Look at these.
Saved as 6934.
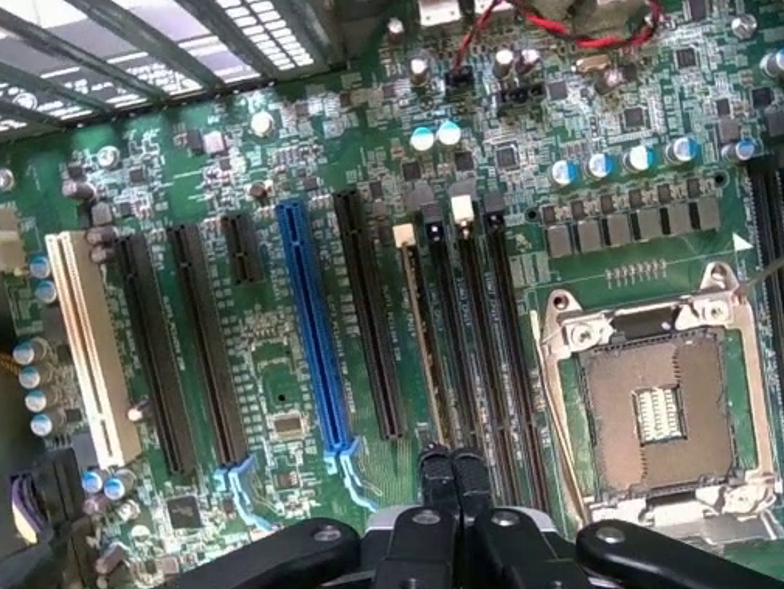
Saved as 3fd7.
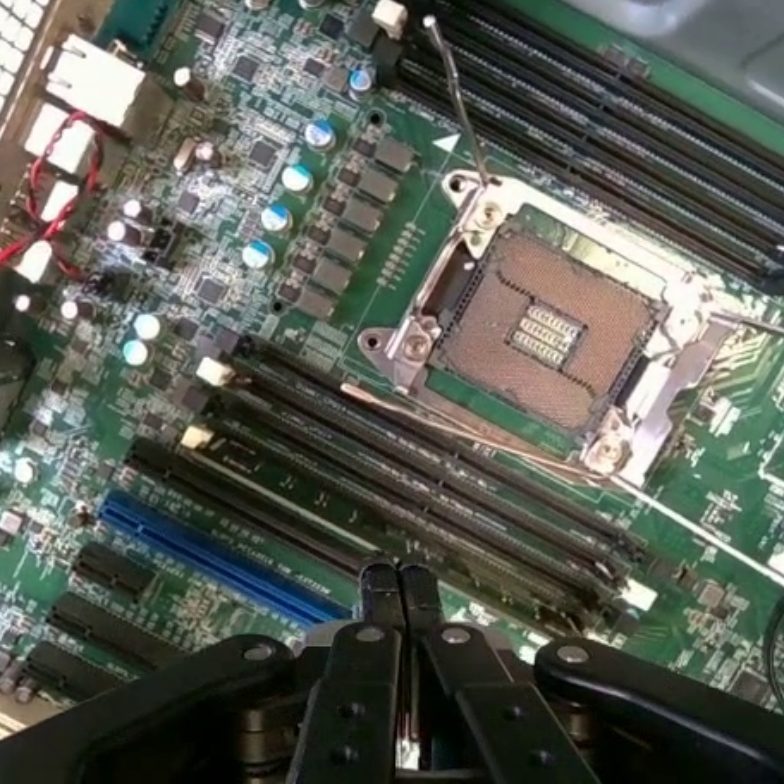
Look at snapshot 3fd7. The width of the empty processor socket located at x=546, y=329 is six centimetres.
